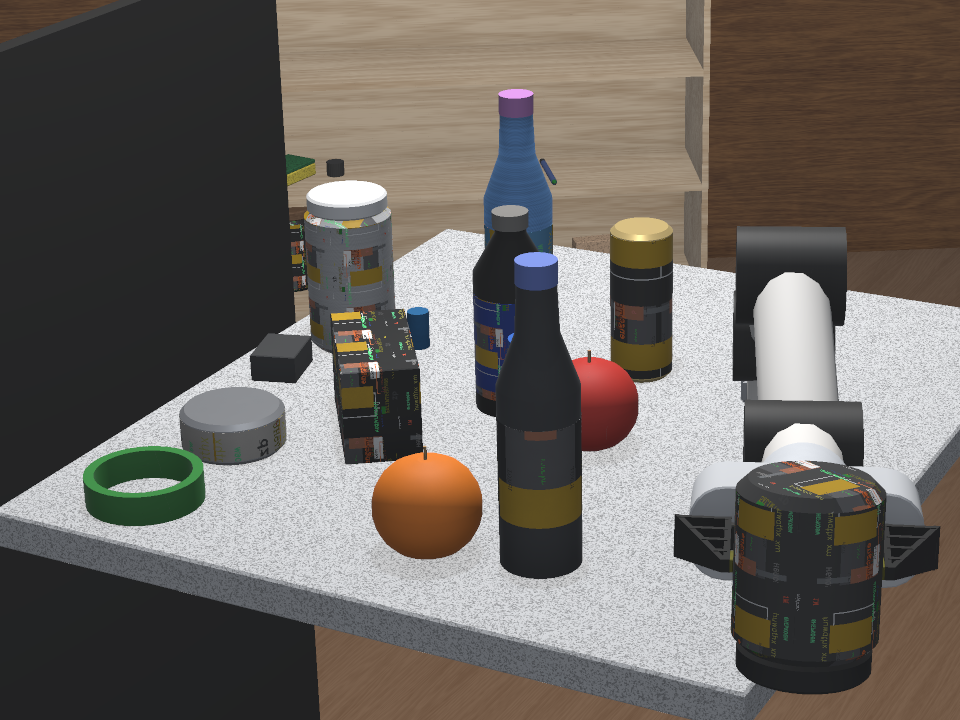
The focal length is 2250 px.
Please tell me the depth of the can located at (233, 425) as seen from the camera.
The camera is 178 cm from the can located at (233, 425).
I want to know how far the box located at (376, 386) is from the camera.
Approximately 176 cm.
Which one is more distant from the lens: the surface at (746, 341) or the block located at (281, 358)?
The block located at (281, 358) is farther.
